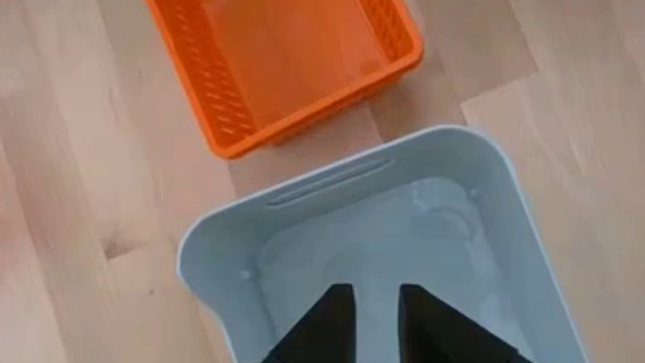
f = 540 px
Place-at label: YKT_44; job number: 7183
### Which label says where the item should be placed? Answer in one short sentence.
The item should be placed at YKT_44.

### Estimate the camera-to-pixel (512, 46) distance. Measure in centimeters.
Looks like 29cm.

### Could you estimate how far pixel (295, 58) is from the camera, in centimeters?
Roughly 31cm.

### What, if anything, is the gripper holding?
Nothing

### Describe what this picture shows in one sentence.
An orange plastic basket and a pale blue-grey plastic bin sit on a light wooden surface, with two dark gripper fingers at the bottom edge.

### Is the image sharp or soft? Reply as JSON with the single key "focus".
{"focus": "soft"}

